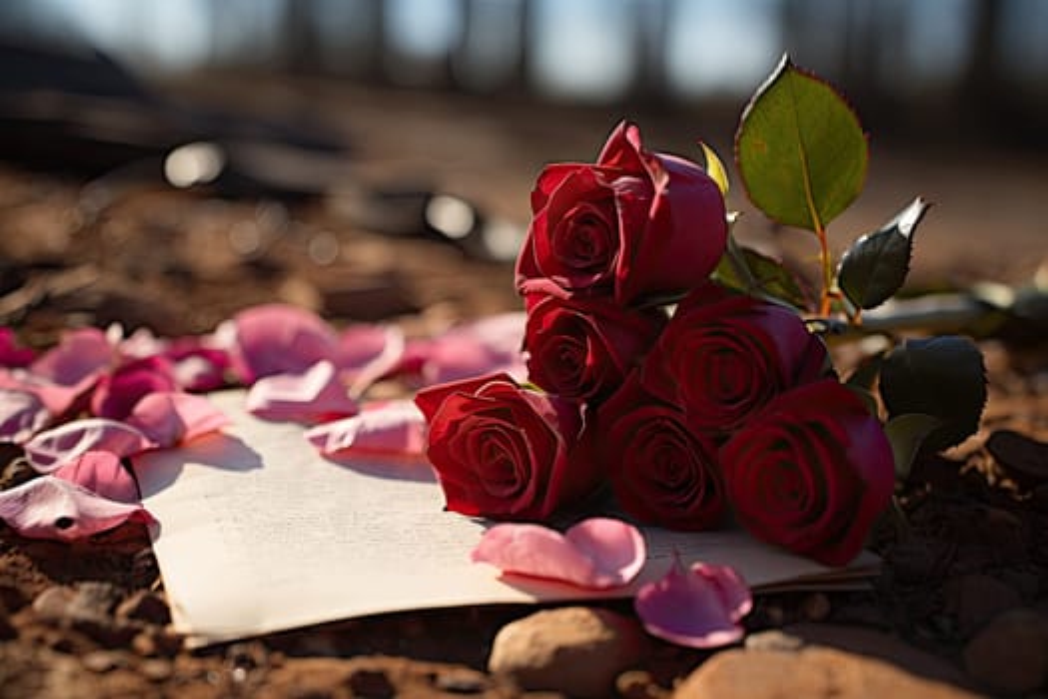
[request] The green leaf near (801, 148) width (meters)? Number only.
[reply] 0.041
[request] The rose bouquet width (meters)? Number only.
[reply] 0.149
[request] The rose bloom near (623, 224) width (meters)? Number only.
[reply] 0.061
